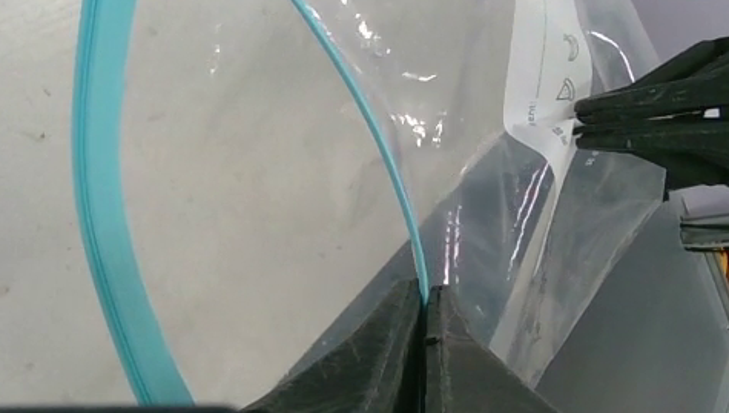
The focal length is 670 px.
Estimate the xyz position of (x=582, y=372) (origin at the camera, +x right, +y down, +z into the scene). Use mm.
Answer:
(207, 157, 606)

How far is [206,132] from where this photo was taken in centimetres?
37.4

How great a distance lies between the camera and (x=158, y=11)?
14.35 inches

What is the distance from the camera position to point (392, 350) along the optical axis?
0.327ft

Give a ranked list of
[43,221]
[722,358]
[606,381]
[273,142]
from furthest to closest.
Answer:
[722,358], [606,381], [273,142], [43,221]

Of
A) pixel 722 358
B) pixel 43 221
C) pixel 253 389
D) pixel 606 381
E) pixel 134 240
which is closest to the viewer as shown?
pixel 43 221

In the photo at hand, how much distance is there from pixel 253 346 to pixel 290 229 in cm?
7.1

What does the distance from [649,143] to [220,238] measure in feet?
0.770

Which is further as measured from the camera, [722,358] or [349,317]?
[722,358]

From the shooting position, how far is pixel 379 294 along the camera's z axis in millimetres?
442

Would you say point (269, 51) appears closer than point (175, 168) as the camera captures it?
No

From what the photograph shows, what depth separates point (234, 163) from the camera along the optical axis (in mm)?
382

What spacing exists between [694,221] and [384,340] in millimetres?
831

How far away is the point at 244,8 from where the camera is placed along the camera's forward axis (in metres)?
0.402

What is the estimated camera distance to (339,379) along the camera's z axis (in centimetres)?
8.8

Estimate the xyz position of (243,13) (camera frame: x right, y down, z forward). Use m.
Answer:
(-0.069, -0.113, 0.401)

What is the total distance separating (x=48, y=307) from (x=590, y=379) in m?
0.483

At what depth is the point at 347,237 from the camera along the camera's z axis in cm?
43.1

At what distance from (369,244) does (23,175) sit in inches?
8.06

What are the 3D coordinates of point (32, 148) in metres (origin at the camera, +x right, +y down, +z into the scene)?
(-0.145, -0.026, 0.314)

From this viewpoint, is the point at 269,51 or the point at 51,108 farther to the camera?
the point at 269,51

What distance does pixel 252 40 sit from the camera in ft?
1.319

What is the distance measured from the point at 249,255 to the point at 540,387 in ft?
0.997
